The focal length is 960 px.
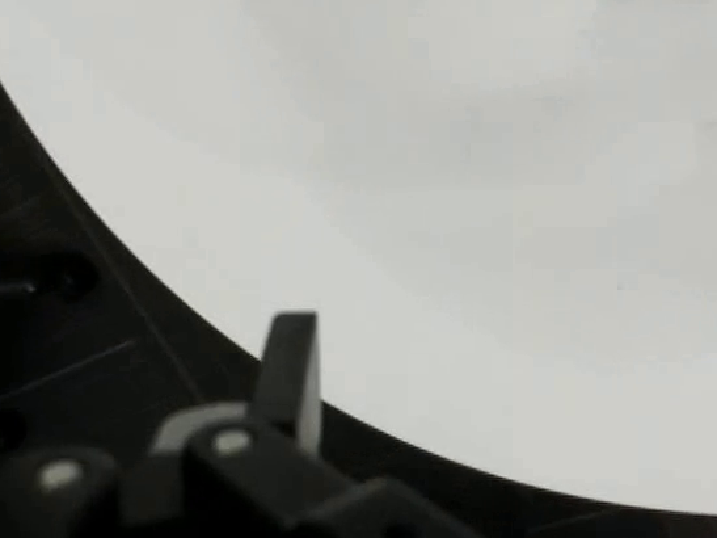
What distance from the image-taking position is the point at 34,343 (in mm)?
1503

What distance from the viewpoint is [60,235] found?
4.543ft

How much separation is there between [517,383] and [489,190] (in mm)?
88

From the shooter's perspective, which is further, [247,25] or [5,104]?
[5,104]

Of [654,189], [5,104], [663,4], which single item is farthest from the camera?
[5,104]

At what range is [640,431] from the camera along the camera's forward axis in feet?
1.30

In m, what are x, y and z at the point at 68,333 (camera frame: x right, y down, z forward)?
(-0.436, 0.097, 1.472)

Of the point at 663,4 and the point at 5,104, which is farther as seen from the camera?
the point at 5,104

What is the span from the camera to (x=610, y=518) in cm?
123.5

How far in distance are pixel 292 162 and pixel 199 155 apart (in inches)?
1.69

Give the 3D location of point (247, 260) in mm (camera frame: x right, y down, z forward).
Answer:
(-49, -4, 426)

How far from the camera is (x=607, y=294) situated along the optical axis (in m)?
0.37

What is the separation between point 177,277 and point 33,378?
1190 mm

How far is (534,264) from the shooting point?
0.38 metres

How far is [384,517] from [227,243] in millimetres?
337

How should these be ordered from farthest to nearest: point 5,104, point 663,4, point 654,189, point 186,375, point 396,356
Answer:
point 186,375 > point 5,104 > point 396,356 > point 654,189 > point 663,4

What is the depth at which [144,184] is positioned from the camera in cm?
42.5

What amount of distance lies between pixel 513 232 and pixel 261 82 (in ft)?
0.38

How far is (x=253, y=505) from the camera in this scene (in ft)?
0.34

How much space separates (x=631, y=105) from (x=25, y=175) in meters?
1.17

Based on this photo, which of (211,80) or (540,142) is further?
(211,80)

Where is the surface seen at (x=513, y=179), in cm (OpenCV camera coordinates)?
(5.9, -3.5, 36.6)

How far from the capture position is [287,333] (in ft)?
0.48
